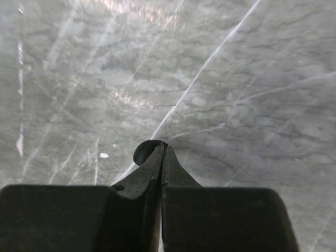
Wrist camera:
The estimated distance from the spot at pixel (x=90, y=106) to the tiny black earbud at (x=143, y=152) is 7 cm.
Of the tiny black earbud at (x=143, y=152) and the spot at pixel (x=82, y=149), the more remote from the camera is the spot at pixel (x=82, y=149).
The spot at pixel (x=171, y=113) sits 17 cm from the camera.
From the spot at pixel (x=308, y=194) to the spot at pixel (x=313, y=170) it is 2 cm.
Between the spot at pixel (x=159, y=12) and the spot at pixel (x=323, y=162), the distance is 17 cm.
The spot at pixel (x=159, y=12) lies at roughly 14 cm from the camera.
